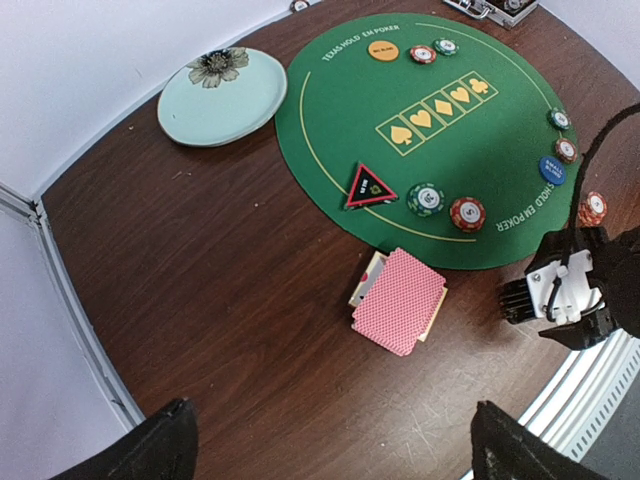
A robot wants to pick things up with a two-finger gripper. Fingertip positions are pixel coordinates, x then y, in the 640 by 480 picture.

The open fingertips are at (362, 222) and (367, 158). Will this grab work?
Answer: Yes

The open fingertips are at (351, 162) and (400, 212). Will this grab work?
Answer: Yes

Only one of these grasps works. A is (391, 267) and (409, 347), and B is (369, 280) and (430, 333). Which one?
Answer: B

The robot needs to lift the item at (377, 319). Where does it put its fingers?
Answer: [[365, 285], [433, 328]]

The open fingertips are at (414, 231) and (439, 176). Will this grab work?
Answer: Yes

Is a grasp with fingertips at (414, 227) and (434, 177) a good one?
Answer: Yes

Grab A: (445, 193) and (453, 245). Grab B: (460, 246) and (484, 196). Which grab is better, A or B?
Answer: B

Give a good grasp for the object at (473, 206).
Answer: [[463, 190], [467, 244]]

